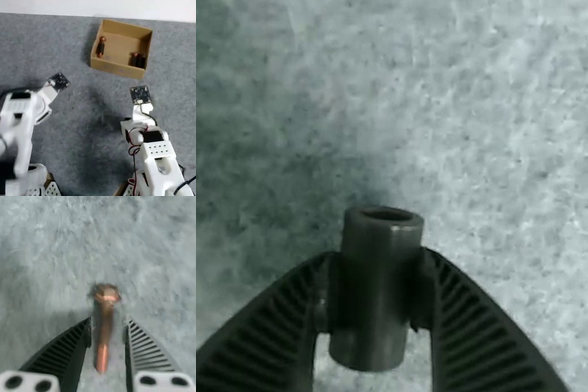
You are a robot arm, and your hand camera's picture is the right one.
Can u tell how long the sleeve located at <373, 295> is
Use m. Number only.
0.038
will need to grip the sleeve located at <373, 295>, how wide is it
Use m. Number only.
0.021
